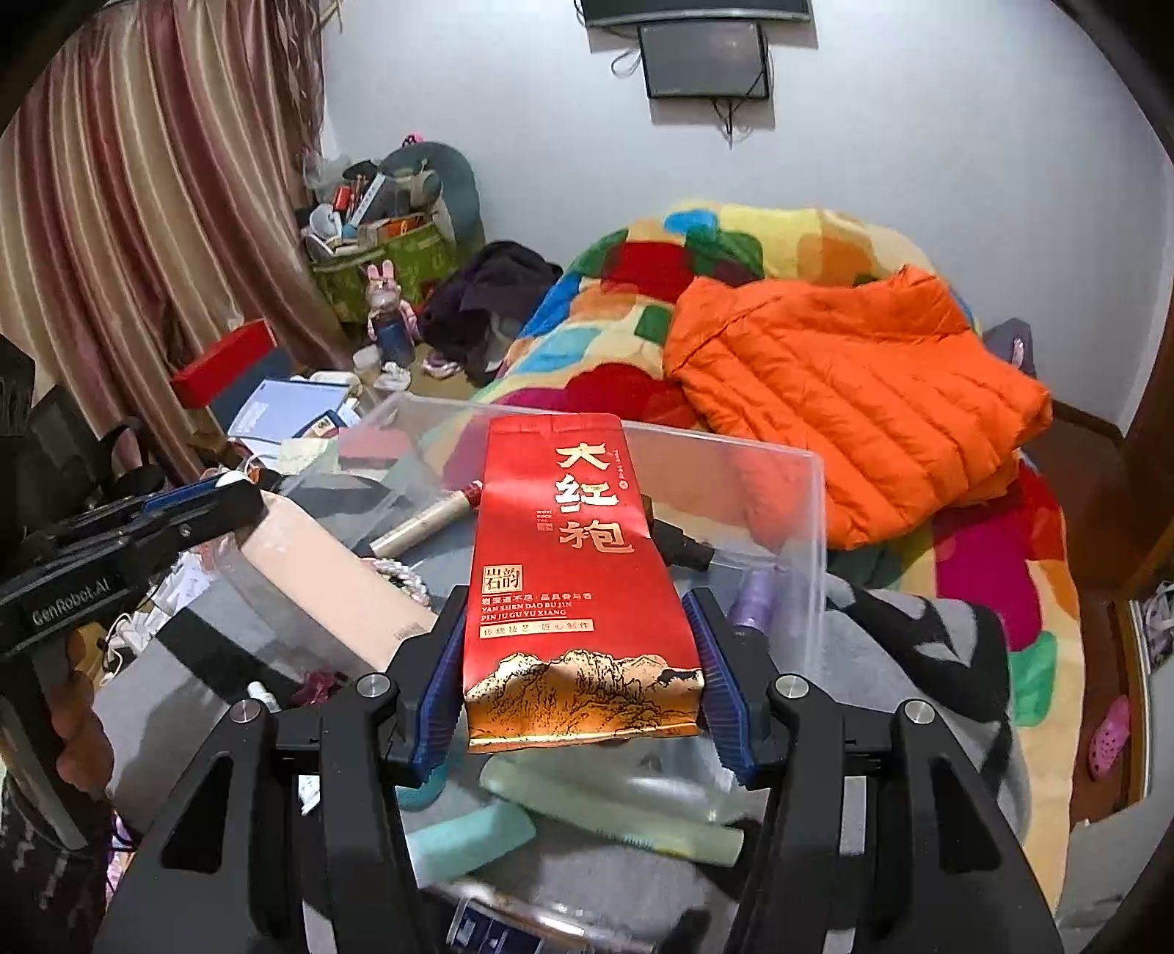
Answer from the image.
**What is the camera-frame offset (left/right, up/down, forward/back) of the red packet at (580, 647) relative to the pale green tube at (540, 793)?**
right: 15 millimeters / up: 86 millimeters / back: 57 millimeters

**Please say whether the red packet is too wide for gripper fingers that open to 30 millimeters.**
yep

